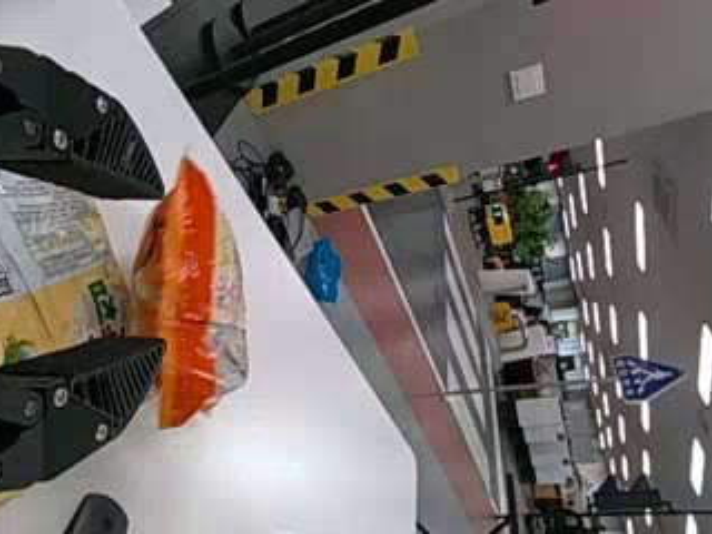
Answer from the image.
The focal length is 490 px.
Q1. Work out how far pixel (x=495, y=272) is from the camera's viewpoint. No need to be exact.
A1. 8.47 m

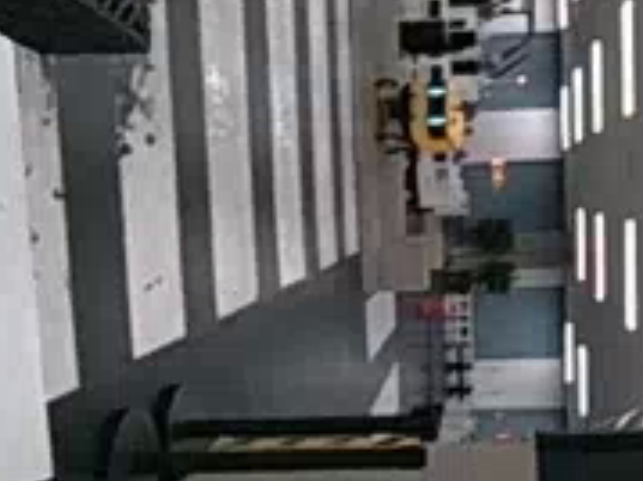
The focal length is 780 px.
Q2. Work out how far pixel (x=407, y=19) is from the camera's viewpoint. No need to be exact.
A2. 8.81 m

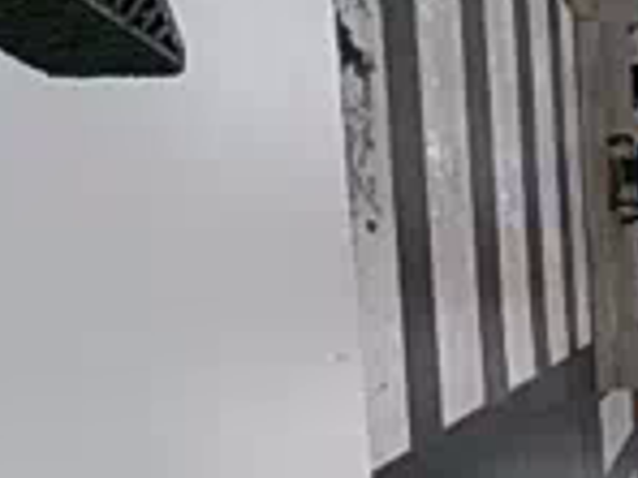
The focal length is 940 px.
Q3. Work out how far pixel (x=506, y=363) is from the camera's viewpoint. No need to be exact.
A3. 3.92 m

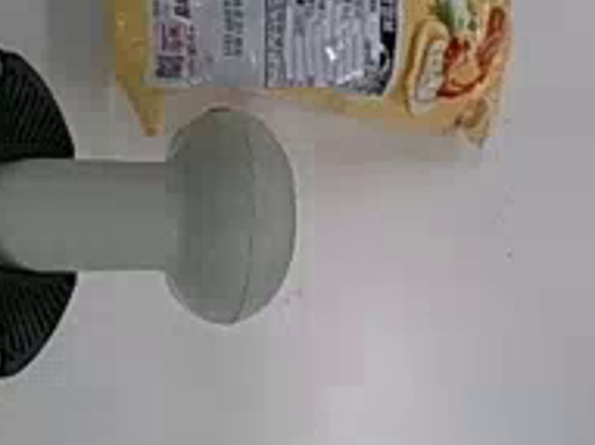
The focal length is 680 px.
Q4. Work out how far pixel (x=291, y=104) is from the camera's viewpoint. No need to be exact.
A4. 0.36 m

